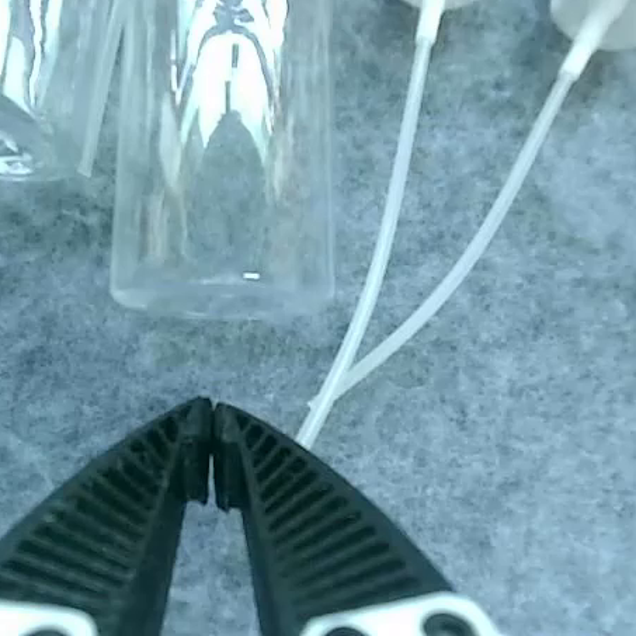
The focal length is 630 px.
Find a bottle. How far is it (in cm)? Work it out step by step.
Pixel: (225, 214)
Edge pixels: (120, 140), (330, 140)
Size in pixels = 330 - 120 = 210 px
True size ≈ 4.8 cm
Distance from the camera = focal length · true size / size in pixels = 630 · 4.8 / 210 = 14.4 cm
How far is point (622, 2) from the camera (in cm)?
12.9
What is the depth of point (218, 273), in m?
0.140
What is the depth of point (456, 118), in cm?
14.5
